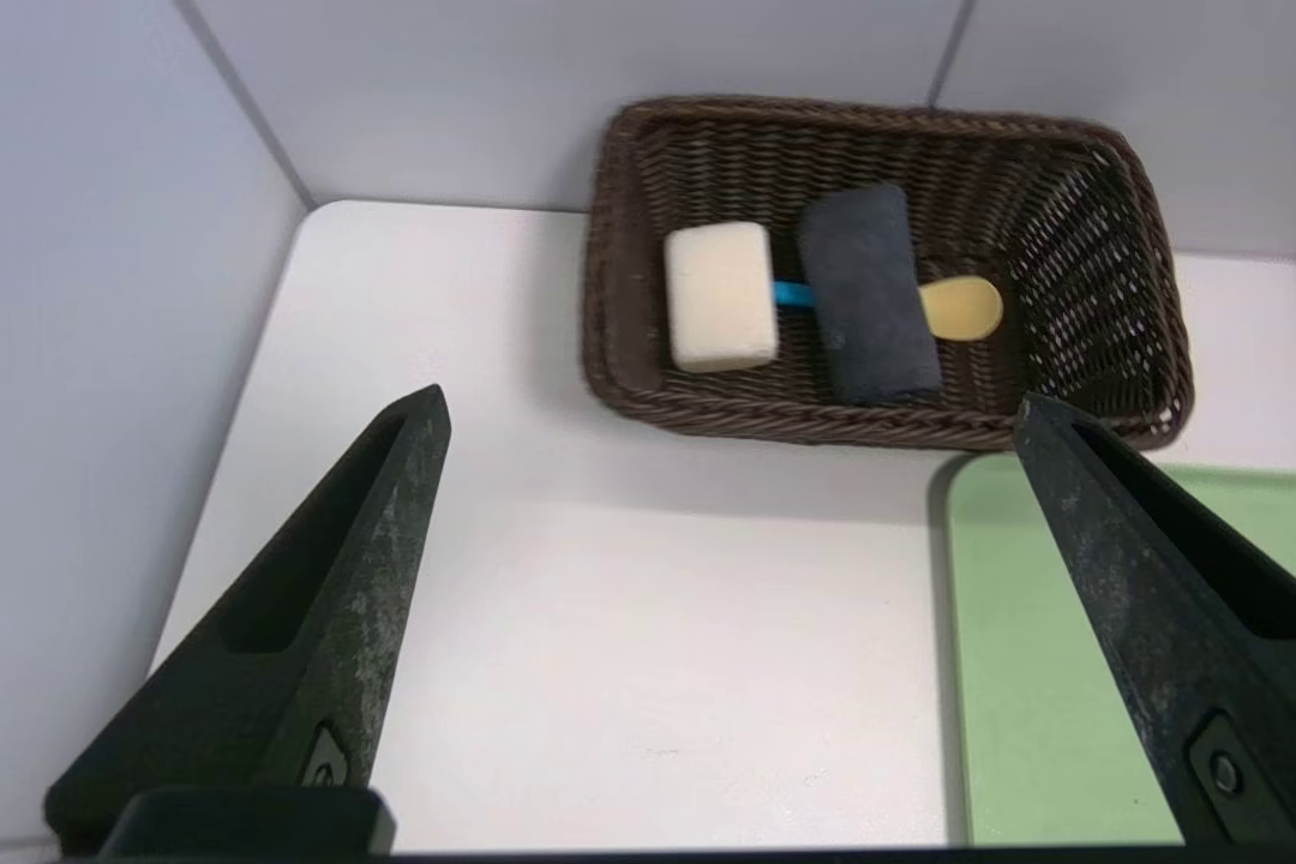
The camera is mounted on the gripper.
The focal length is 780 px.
Ignore everything else; how wide is the white block, in centimeters?
around 6.4 cm

What's the depth to the white block, in centimeters?
around 46.0 cm

How far away from the viewer does the bare green tray sit, in centimeters?
around 40.4 cm

